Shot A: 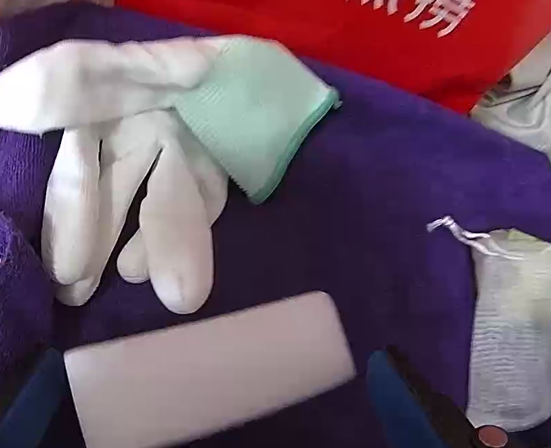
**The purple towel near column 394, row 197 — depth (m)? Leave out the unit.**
0.225

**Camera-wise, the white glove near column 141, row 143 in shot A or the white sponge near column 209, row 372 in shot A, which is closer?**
white sponge

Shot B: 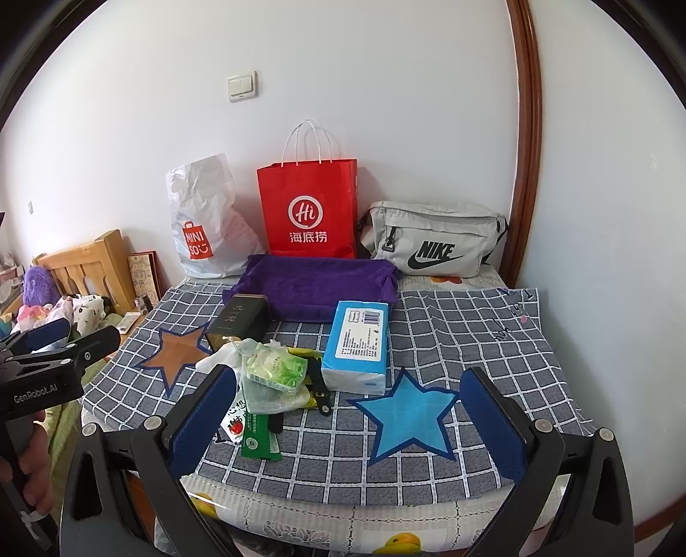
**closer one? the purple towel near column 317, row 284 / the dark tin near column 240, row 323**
dark tin

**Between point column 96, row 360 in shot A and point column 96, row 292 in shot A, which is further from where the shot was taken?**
point column 96, row 292 in shot A

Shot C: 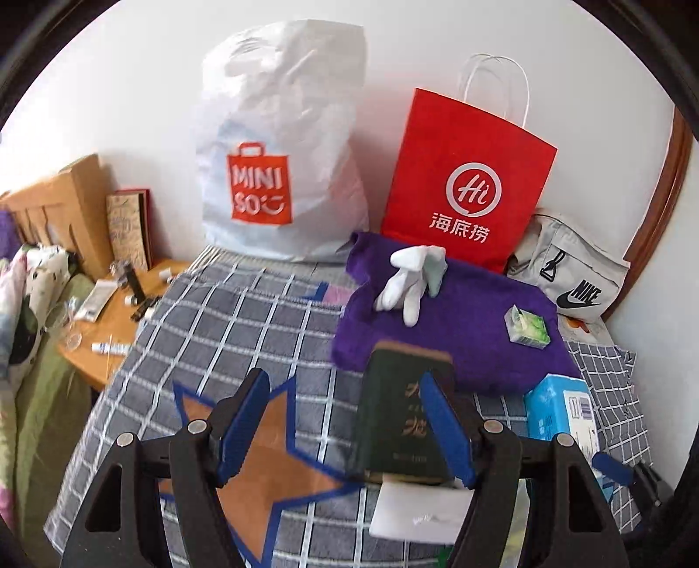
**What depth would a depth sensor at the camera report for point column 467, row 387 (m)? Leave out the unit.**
0.270

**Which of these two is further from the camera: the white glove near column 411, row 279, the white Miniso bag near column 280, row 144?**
white glove

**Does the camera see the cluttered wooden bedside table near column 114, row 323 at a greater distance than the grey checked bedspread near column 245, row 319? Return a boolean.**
true

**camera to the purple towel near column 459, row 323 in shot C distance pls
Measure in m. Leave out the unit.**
0.351

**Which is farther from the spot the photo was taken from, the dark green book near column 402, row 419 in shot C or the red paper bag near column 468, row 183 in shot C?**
red paper bag

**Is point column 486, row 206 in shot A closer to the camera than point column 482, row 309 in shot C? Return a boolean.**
true

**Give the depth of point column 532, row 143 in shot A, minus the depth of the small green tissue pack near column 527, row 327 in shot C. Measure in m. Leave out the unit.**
-0.056

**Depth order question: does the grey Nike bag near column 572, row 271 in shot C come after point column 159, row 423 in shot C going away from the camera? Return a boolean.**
true

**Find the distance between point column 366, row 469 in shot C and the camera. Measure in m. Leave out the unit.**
0.160

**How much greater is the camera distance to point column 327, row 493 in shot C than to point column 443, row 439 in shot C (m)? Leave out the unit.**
0.105

